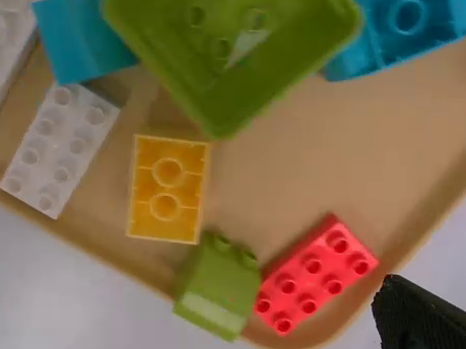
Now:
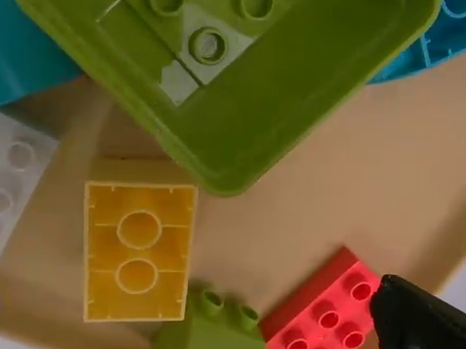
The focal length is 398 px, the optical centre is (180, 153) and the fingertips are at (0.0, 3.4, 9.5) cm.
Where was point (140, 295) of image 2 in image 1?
[167, 222]
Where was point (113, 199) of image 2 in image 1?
[152, 149]
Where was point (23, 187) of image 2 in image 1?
[95, 139]
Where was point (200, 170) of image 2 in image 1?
[208, 126]
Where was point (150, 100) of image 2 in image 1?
[181, 83]
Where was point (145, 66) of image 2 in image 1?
[179, 60]
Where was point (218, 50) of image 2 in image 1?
[226, 51]
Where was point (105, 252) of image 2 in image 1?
[144, 187]
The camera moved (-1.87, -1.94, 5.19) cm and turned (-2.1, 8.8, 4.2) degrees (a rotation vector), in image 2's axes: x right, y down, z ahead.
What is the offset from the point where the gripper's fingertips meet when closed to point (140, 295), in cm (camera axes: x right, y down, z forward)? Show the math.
Match in image 1: (167, 222)
Lens distortion: small
Corrected for the turn = (167, 222) rotated by (2.1, -8.8, -4.2) degrees = (110, 211)
Parallax in y = 211 - 295 = -84 px
Pixels from centre = 211 - 153 = 58 px
Depth = (focal length × move down - pixels from centre × move ahead) / parallax = (398 × (-1.94) - 58 × 5.19) / (-84) = (-772.12 - 301.02) / (-84) = -1073.14 / (-84) = 12.8 cm
Right of the camera = (x - centre x) × depth / focal length = (140 - 180) × 12.8 / 398 = -1.3 cm
Down from the camera = (y - centre y) × depth / focal length = (295 - 153) × 12.8 / 398 = 4.6 cm
From the fingertips = (right, down, depth) - fingertips = (-1.3, 4.6, 12.8) - (0.0, 3.4, 9.5) = (-1.3, 1.2, 3.3) cm
Would closing now pinch that exact spot? no
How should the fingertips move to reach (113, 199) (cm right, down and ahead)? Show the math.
Match in image 1: (152, 149)
Lens distortion: small
Corrected for the turn = (152, 149) rotated by (2.1, -8.8, -4.2) degrees = (89, 139)
Parallax in y = 139 - 199 = -60 px
Pixels from centre = 139 - 153 = -14 px
Depth = (focal length × move down - pixels from centre × move ahead) / parallax = (398 × (-1.94) - (-14) × 5.19) / (-60) = (-772.12 - (-72.66)) / (-60) = -699.46 / (-60) = 11.7 cm
Right of the camera = (x - centre x) × depth / focal length = (113 - 180) × 11.7 / 398 = -2.0 cm
Down from the camera = (y - centre y) × depth / focal length = (199 - 153) × 11.7 / 398 = 1.4 cm
From the fingertips = (right, down, depth) - fingertips = (-2.0, 1.4, 11.7) - (0.0, 3.4, 9.5) = (-2.0, -2.0, 2.2) cm
Would closing now pinch that exact spot? no
